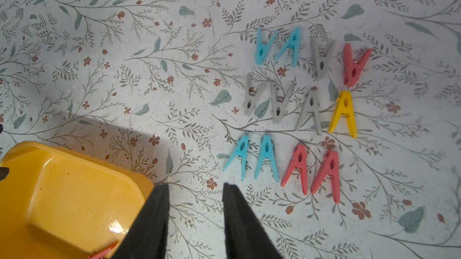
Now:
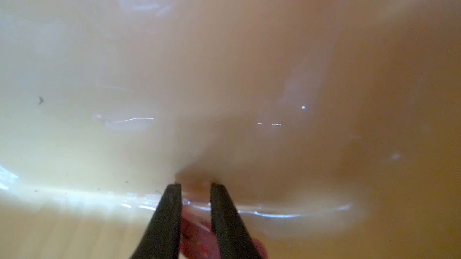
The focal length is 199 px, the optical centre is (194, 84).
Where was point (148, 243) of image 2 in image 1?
on the gripper
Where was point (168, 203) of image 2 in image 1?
on the gripper
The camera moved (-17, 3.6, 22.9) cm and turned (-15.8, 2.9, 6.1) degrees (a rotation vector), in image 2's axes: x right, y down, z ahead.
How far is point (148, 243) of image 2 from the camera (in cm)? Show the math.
In image 1: it moves with the camera, so can't triangulate
Depth by eye ≈ 6.2 cm
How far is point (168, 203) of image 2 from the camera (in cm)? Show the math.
In image 1: it moves with the camera, so can't triangulate
Depth by eye ≈ 8.0 cm
